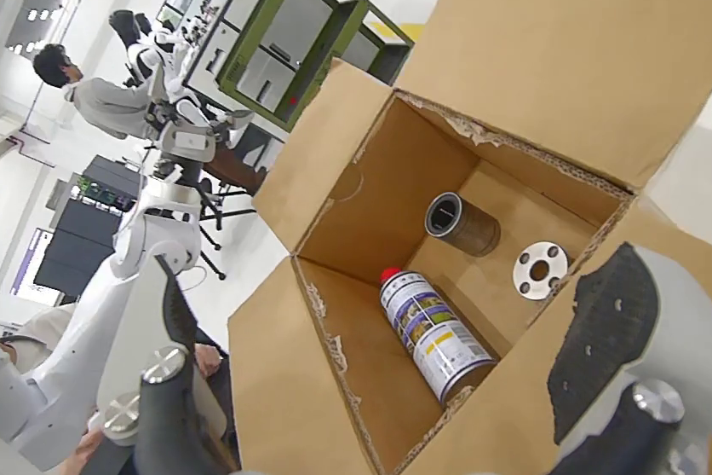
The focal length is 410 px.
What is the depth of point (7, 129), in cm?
550.6
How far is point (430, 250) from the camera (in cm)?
54.0
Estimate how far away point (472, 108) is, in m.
0.318
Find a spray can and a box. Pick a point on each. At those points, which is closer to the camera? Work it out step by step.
Spray can: pixel (433, 334), depth ≈ 39.7 cm
Box: pixel (585, 50), depth ≈ 23.9 cm
Compare the depths: 23.9 < 39.7
Answer: box
